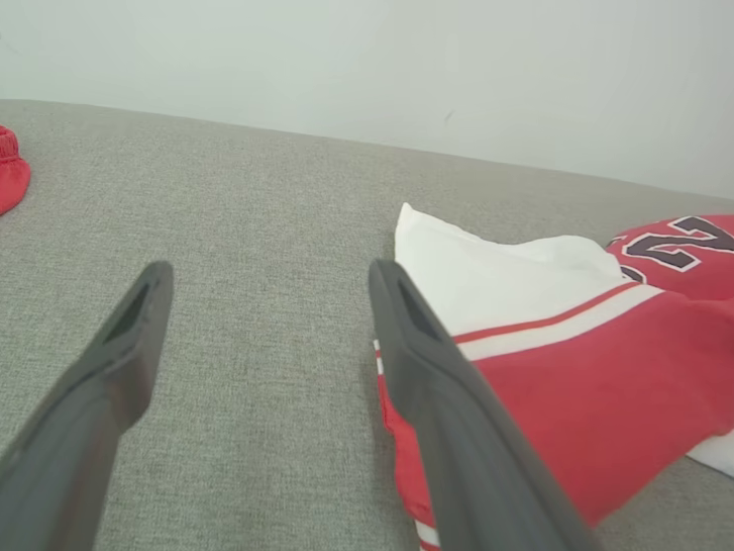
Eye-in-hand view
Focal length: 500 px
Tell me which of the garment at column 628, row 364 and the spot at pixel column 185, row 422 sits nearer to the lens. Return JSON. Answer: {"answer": "spot at pixel column 185, row 422"}
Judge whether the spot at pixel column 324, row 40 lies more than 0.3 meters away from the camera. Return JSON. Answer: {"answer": true}
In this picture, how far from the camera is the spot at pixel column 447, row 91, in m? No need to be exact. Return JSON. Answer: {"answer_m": 0.68}
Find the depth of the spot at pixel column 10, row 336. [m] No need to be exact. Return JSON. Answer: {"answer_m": 0.20}
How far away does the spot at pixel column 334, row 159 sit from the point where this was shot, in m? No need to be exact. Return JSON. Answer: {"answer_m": 0.44}
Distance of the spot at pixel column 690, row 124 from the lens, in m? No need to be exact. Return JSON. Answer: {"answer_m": 0.77}
